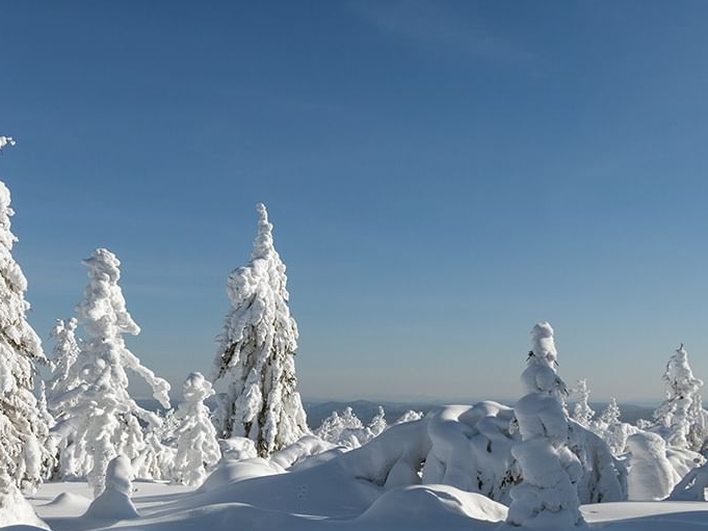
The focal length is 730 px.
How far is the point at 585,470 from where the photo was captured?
18.3m

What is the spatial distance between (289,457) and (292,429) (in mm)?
7248

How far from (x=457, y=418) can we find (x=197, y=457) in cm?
1422

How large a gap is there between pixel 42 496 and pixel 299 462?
858cm

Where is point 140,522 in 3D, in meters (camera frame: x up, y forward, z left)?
(-4.88, 13.16, 4.04)

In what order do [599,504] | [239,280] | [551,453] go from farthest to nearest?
[239,280]
[599,504]
[551,453]

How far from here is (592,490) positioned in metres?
18.6

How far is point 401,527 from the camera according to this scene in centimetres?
1227

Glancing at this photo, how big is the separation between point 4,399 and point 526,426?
10.2m

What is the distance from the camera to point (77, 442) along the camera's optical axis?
2461 cm

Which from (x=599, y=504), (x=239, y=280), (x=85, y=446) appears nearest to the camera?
(x=599, y=504)

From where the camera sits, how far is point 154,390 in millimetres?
22232

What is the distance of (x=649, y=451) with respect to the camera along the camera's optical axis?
70.8 ft

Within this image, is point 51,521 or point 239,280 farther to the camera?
point 239,280

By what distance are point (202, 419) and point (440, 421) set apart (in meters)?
13.8

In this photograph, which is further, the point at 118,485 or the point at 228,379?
the point at 228,379

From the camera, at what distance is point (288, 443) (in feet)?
105

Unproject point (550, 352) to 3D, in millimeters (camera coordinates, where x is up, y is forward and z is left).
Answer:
(-2116, 17964, -4601)

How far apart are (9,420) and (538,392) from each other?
1076cm

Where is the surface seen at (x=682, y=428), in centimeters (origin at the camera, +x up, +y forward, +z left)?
(-1082, 5015, -2125)

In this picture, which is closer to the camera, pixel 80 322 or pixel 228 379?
pixel 80 322

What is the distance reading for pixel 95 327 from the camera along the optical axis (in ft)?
73.4

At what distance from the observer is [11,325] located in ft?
47.1
